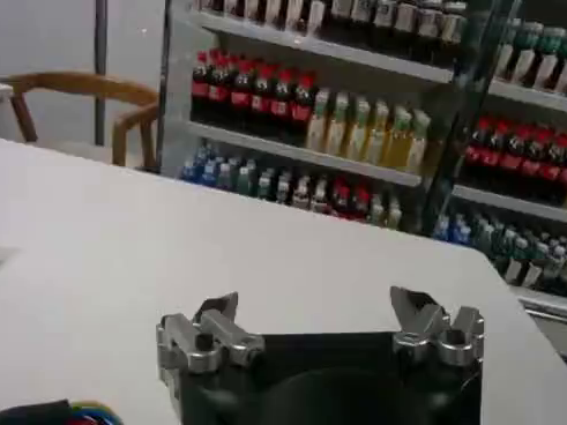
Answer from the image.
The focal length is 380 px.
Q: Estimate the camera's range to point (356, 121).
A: Roughly 1.31 metres.
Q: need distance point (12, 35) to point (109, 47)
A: Roughly 0.51 metres.
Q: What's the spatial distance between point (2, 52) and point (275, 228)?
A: approx 2.19 metres
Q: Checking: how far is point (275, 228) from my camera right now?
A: It's about 0.58 metres away.
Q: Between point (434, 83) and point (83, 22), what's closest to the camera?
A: Point (434, 83) sits closer.
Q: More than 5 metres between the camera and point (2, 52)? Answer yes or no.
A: No
